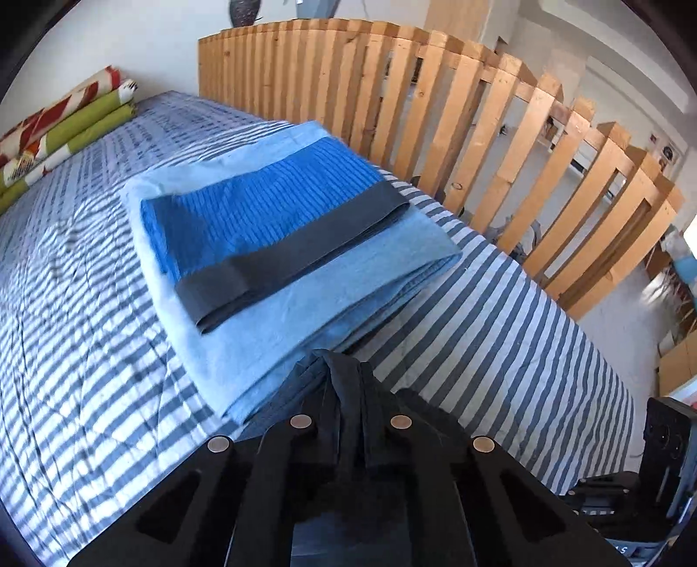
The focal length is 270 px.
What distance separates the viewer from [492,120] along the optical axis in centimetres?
25.8

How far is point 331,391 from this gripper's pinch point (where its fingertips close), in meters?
0.04

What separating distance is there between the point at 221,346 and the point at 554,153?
0.39 metres

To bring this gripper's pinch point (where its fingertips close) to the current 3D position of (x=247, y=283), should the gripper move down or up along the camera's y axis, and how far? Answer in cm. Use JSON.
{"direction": "up", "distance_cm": 4.2}

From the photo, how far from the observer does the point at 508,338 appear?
0.882 ft

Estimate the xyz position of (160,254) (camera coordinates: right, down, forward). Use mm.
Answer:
(-133, -29, 152)

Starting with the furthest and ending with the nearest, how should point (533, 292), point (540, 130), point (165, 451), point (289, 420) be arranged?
point (533, 292)
point (540, 130)
point (165, 451)
point (289, 420)

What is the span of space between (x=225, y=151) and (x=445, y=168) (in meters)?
0.40

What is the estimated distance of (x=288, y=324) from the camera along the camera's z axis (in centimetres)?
15.5

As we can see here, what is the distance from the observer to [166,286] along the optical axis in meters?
0.15

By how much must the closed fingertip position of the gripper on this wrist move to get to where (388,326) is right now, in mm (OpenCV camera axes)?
(37, -5, 120)

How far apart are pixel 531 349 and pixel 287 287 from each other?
287 millimetres

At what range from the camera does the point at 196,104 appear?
0.64m

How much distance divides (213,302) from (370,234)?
118 millimetres

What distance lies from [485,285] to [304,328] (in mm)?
253

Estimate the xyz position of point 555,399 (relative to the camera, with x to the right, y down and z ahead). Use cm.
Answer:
(24.2, 12.2, 23.0)

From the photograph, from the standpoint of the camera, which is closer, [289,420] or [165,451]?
[289,420]

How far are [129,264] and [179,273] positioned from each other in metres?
0.18

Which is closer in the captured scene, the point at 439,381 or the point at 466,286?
the point at 439,381

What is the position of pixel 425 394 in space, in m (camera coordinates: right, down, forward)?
(0.066, 0.087, 0.219)

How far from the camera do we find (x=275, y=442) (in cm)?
6.1

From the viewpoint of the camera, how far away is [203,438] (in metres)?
0.16

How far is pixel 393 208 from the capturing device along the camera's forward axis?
19.7 centimetres

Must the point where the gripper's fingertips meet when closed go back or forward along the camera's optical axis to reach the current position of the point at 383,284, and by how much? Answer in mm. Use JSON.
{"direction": "forward", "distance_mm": 48}

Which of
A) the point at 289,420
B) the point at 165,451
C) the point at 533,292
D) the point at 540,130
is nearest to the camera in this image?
the point at 289,420

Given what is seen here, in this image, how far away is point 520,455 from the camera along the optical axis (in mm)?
190

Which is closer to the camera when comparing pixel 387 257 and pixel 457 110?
pixel 387 257
